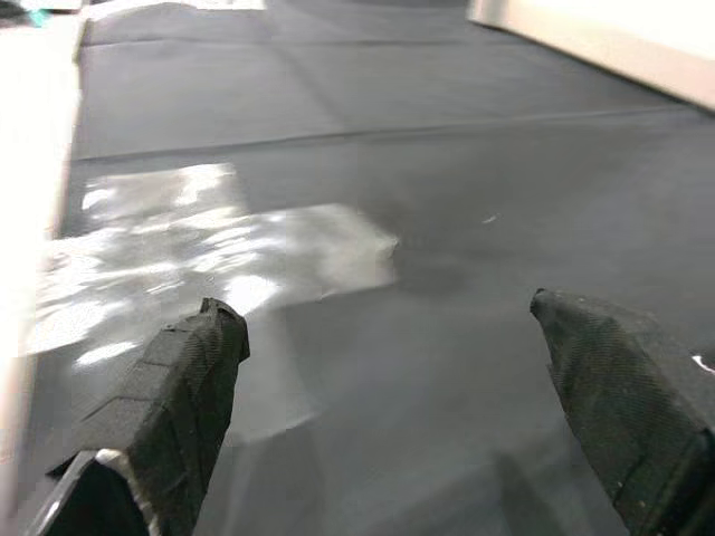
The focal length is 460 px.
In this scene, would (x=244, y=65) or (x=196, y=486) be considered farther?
(x=244, y=65)

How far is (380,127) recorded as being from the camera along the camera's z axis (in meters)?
0.31

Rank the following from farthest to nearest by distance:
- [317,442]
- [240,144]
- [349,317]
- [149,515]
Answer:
[240,144], [349,317], [317,442], [149,515]

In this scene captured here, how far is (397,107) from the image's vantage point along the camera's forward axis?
33.8cm

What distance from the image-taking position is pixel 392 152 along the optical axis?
28.2 centimetres

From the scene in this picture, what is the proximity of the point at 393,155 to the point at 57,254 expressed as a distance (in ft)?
0.60

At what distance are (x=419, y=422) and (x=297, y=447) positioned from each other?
3.9cm

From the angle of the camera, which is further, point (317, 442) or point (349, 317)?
point (349, 317)

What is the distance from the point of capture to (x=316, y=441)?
0.448ft

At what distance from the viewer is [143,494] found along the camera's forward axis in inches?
2.41

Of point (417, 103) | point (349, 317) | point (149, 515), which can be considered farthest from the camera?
point (417, 103)

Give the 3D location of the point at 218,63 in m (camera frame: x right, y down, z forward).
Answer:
(-0.126, -0.182, 0.391)

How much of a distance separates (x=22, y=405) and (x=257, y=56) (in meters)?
0.37

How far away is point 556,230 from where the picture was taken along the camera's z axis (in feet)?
0.75

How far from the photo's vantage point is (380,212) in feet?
0.75

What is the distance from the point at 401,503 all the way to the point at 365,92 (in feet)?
1.02

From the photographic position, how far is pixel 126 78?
0.35 m

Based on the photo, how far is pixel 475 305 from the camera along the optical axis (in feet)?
0.60

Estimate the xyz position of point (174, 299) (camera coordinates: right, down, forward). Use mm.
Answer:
(-69, 10, 166)

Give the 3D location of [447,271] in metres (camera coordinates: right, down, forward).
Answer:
(0.037, 0.000, 0.199)

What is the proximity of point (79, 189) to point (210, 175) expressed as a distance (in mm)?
62

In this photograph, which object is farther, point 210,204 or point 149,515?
point 210,204

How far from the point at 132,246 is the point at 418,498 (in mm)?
147
